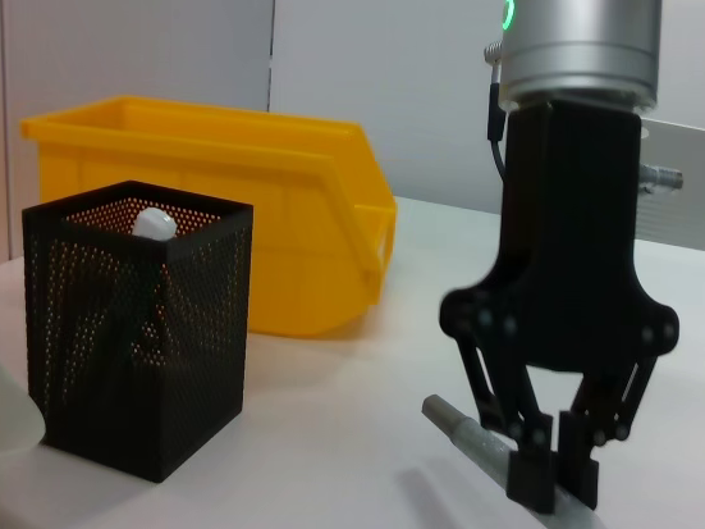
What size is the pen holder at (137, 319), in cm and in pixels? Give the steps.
True size: about 14.1 cm
Opposite edges: (137, 183), (137, 475)
Size in pixels = 475 - 183 = 292 px
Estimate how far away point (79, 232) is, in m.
0.320
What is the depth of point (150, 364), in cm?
32.5
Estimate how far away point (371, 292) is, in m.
0.475
